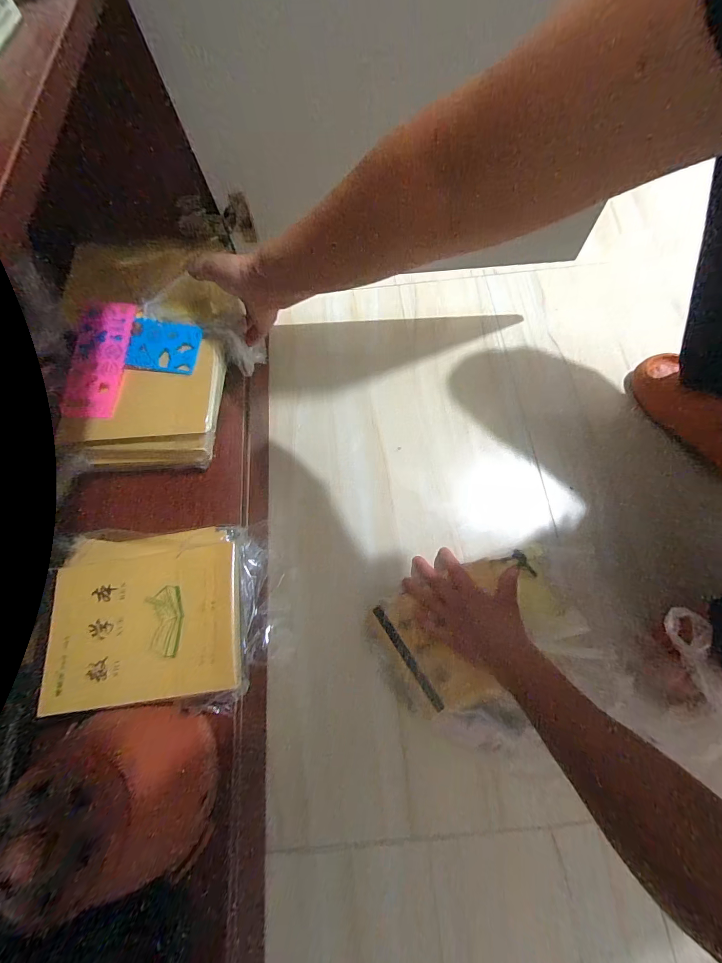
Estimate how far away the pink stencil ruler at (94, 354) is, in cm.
43.8
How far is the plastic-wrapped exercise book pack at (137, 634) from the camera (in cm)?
35.6
